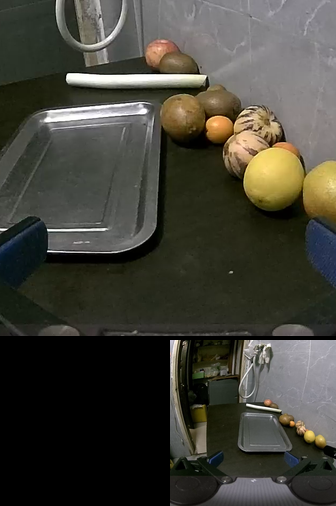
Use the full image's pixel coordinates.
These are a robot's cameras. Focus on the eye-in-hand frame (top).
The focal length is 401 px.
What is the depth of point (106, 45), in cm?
98.0
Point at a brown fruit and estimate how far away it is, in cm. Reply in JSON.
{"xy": [183, 117], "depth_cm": 47.7}
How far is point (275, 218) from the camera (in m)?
0.364
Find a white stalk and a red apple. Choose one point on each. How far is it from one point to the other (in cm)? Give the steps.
White stalk: pixel (137, 79), depth: about 66.6 cm
Red apple: pixel (160, 48), depth: about 72.2 cm
Difference in the image plane: about 7.3 cm
Depth difference = 72.2 - 66.6 = 5.6 cm
Straight-line distance = sqrt(difference in the image plane^2 + depth difference^2) = sqrt(7.3^2 + 5.6^2) = 9.2 cm
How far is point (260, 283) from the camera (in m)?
0.298
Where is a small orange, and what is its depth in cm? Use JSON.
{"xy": [218, 127], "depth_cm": 48.1}
